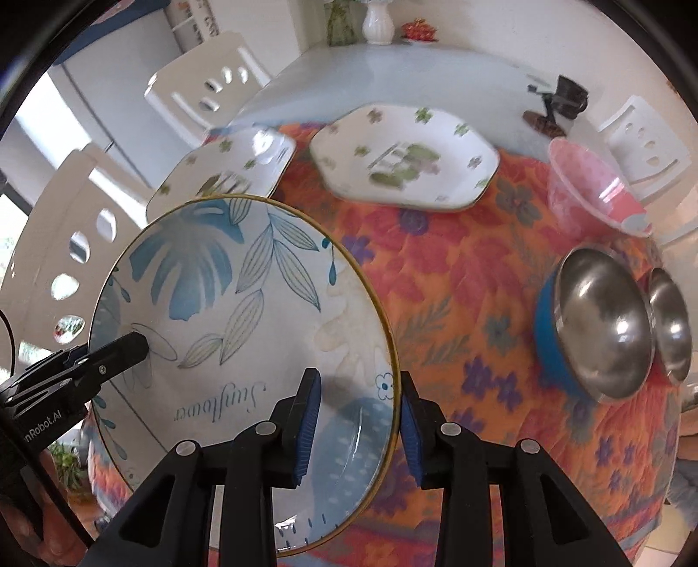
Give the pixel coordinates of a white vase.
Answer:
(378,24)

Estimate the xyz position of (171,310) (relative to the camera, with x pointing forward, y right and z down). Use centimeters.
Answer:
(14.0, -11.1, 0.1)

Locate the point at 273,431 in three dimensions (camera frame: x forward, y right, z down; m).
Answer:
(0.074, -0.024, 0.037)

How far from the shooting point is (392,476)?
16.1 cm

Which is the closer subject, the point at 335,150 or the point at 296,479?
the point at 296,479

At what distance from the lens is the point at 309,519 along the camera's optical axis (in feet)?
0.314

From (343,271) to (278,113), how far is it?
400 mm

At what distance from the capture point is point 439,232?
0.735ft

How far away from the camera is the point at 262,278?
136 mm

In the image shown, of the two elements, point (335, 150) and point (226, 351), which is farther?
point (335, 150)

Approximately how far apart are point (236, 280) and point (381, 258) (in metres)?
0.123

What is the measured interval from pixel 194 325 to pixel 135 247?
2.62 inches

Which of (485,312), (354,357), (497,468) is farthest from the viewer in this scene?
(485,312)

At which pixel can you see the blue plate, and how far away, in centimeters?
(244, 314), 13.7 centimeters

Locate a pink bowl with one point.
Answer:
[588,192]

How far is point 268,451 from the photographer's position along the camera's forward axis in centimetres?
6.9

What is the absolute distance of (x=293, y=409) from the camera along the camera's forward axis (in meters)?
0.087

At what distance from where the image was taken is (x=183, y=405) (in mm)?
130

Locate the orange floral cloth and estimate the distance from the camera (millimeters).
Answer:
(458,279), 206 millimeters

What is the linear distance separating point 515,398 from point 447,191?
0.194m

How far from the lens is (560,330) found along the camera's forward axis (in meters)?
0.125
